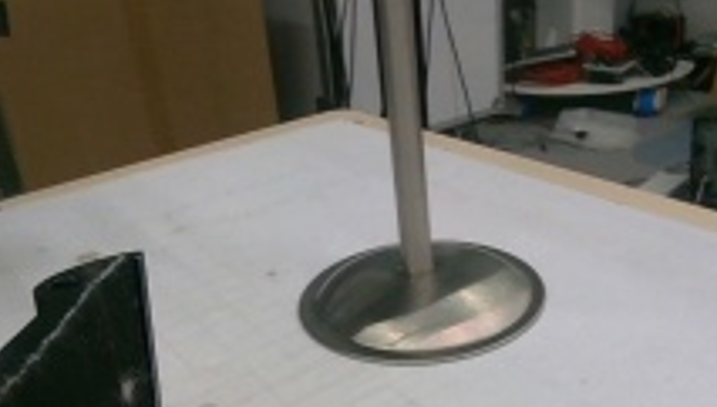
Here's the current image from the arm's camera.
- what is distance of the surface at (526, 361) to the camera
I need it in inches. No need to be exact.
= 14
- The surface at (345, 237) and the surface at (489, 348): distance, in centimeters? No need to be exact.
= 19
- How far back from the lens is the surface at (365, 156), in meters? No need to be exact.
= 0.71
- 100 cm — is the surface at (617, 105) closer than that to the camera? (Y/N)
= N.
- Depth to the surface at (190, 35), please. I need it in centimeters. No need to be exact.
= 210
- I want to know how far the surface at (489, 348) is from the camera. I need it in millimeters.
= 378
